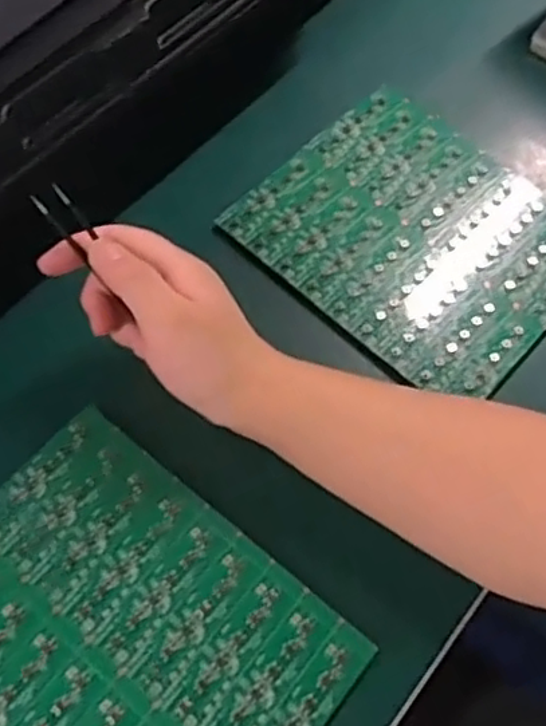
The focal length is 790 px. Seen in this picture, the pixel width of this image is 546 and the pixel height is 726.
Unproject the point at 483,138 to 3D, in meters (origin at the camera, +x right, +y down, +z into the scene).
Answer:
(0.168, -0.179, 0.608)

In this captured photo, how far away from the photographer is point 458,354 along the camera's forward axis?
1.505ft

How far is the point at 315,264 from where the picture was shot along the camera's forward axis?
1.593 feet

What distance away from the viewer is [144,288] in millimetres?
388

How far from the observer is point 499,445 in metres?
0.390

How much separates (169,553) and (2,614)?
0.082 metres

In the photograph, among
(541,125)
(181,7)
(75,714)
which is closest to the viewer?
(75,714)

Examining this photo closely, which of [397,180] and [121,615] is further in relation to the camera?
[397,180]

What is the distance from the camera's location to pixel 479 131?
1.993 feet

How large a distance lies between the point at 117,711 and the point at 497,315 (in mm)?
292

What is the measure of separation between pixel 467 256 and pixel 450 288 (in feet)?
0.090

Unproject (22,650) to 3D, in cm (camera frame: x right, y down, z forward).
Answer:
(-11.7, 13.4, 39.2)

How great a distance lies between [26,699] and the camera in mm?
383

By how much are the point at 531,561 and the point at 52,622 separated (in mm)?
232

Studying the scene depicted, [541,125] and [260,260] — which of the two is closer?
[260,260]

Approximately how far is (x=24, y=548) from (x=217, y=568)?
96mm

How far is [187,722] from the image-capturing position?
378mm

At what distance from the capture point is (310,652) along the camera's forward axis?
15.36 inches

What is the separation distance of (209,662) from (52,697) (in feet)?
0.238

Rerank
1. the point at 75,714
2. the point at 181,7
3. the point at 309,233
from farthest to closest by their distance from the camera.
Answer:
the point at 309,233, the point at 181,7, the point at 75,714

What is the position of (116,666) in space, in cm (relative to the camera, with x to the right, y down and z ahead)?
(-7.2, 14.1, 38.8)

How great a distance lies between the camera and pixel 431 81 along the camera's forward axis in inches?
23.68

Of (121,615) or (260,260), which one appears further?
(260,260)
